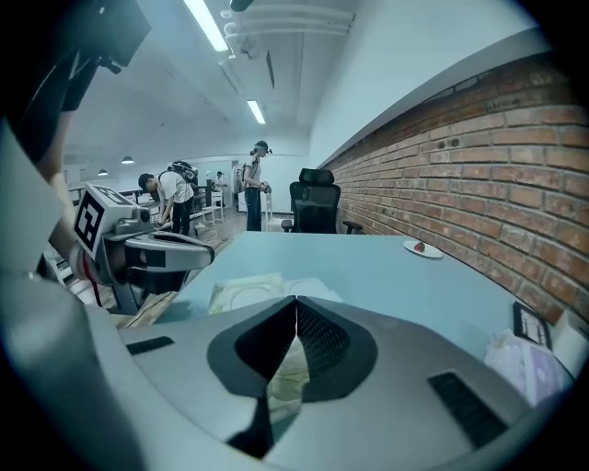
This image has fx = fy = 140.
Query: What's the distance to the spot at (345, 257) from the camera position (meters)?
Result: About 0.39 metres.
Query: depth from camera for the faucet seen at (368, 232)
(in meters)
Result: No faucet in this image.
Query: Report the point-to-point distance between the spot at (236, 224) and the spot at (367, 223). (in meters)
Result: About 3.15 metres.
